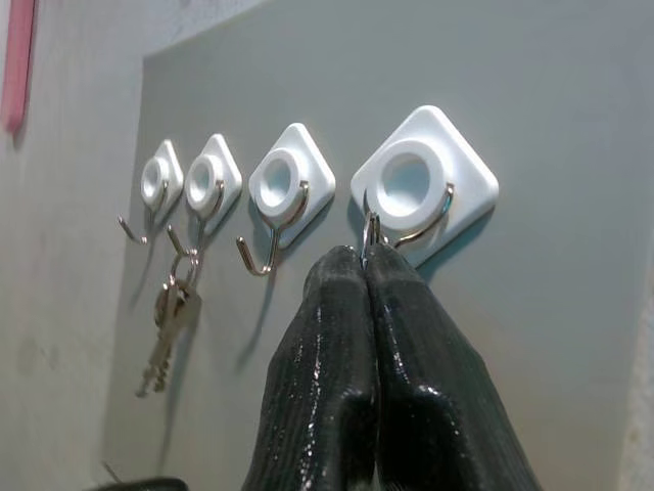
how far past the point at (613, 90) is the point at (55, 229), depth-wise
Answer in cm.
approx. 33.7 centimeters

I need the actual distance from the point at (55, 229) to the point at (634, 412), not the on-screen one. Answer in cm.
approx. 49.6 centimeters

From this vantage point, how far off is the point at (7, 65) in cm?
approx. 54.5 centimeters

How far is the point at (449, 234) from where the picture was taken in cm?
approx. 12.0 centimeters

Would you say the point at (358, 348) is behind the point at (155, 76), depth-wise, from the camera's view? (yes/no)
no

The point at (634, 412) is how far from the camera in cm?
approx. 9.1 centimeters

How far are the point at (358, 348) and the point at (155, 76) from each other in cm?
approx. 28.2 centimeters

